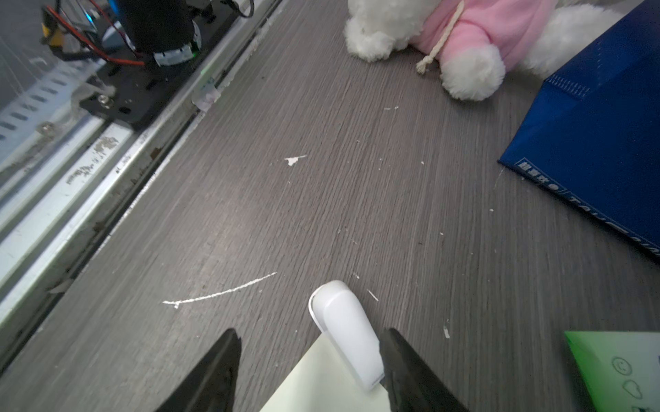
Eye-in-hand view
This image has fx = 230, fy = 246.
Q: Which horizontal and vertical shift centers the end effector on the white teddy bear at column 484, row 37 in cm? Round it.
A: For a straight-on approach to the white teddy bear at column 484, row 37, shift the end effector 15 cm right and 12 cm up.
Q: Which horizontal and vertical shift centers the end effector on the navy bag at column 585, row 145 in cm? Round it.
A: For a straight-on approach to the navy bag at column 585, row 145, shift the end effector 19 cm right and 5 cm up.
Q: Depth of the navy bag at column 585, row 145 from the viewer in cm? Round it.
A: From the viewpoint of this photo, the navy bag at column 585, row 145 is 17 cm away.
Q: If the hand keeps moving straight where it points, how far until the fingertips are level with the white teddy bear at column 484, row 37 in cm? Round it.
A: Ignoring sideways offset, the white teddy bear at column 484, row 37 is ahead of the fingertips along the tool axis by 20 cm.
